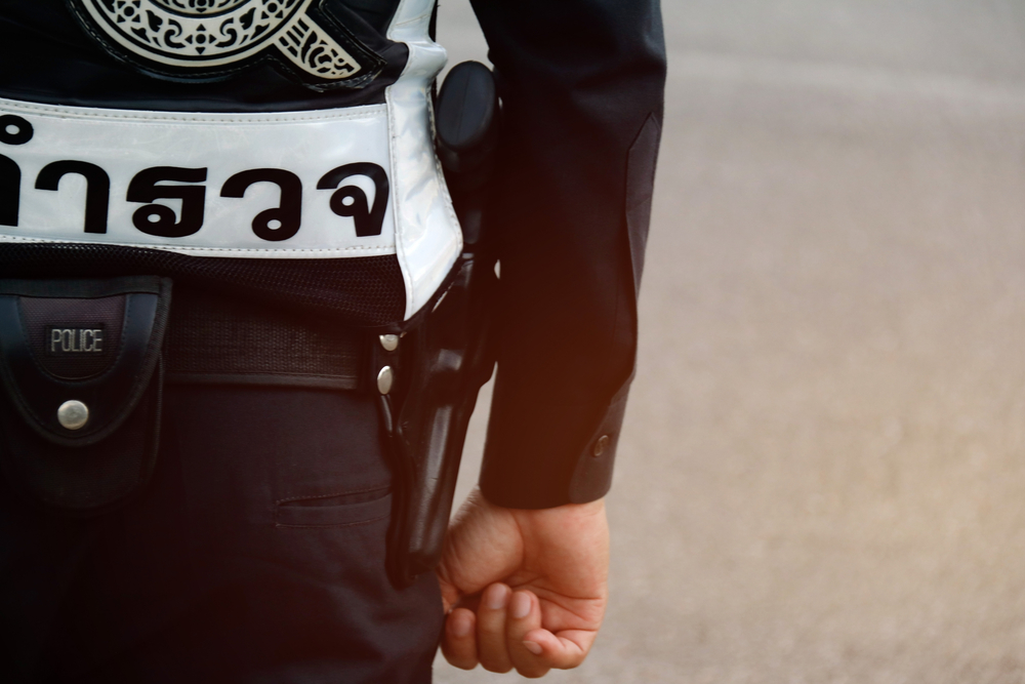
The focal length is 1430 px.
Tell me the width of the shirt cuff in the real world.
Approx. 11.1 cm.
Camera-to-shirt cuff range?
Approx. 109.0 cm.
